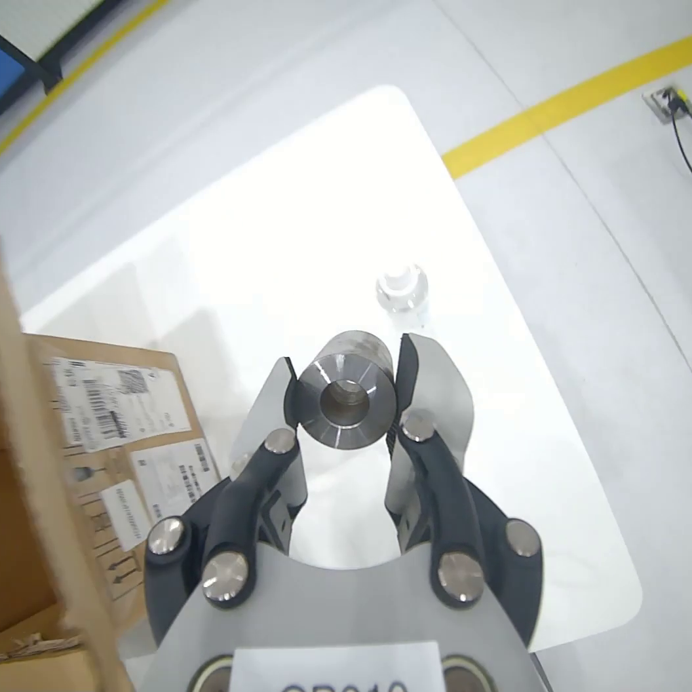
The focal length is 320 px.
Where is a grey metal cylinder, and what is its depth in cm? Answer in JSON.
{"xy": [345, 407], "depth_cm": 11.4}
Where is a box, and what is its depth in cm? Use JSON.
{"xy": [75, 445], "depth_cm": 23.0}
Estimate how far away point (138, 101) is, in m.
1.397
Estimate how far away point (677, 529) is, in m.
0.724
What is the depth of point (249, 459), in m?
0.083
